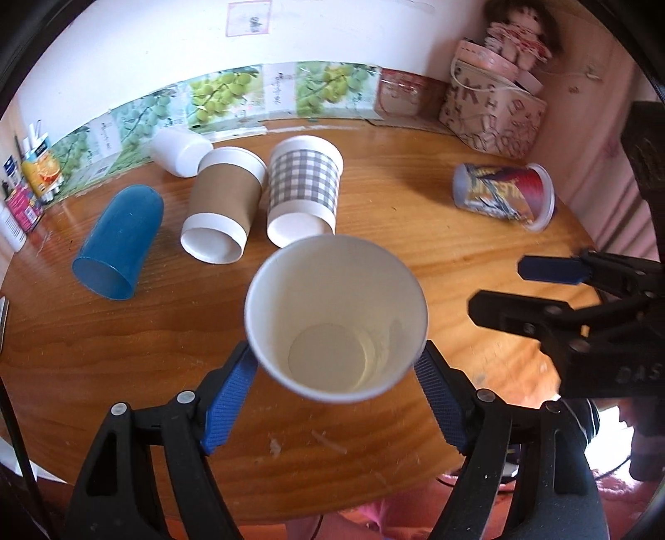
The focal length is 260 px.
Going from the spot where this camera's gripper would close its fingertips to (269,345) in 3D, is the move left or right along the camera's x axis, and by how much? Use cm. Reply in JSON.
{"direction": "left", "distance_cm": 2.7}

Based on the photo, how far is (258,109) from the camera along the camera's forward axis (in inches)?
15.20

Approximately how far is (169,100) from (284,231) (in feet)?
1.307

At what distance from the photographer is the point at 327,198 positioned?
7.35 inches

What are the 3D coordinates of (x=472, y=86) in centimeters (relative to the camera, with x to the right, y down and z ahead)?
(25.7, -35.3, 31.9)

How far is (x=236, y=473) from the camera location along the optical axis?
0.117 metres

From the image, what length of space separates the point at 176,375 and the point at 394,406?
0.153 meters

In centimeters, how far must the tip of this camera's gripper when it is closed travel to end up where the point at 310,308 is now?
2.3

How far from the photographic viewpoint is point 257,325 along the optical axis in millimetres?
95

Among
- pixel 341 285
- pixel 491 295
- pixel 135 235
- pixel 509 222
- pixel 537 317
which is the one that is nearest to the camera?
pixel 537 317

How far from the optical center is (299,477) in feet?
0.396

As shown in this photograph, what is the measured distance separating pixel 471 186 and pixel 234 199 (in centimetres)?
23.3

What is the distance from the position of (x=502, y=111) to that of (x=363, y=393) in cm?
51.5

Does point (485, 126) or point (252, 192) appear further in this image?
point (485, 126)

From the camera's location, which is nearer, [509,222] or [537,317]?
[537,317]

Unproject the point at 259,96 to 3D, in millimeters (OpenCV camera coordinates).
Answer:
(-133, -328, 363)

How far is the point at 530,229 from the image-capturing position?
0.251 meters

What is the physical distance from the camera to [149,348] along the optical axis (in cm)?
15.5

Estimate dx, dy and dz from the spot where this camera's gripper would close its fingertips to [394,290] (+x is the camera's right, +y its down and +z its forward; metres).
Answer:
(0.028, -0.029, -0.016)

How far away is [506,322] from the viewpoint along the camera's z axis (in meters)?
0.093

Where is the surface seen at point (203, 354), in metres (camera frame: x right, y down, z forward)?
(-0.092, 0.055, 0.159)

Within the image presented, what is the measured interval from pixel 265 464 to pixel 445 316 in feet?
0.566

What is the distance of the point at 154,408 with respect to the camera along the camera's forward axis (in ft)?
0.214

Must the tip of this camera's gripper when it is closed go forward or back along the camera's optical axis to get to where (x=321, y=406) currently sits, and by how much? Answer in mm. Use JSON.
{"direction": "forward", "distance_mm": 19}

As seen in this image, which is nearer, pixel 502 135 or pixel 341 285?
pixel 341 285

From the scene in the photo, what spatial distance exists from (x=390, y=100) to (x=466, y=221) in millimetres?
337

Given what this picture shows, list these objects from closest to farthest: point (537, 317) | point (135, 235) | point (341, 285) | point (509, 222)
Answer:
point (537, 317), point (341, 285), point (135, 235), point (509, 222)
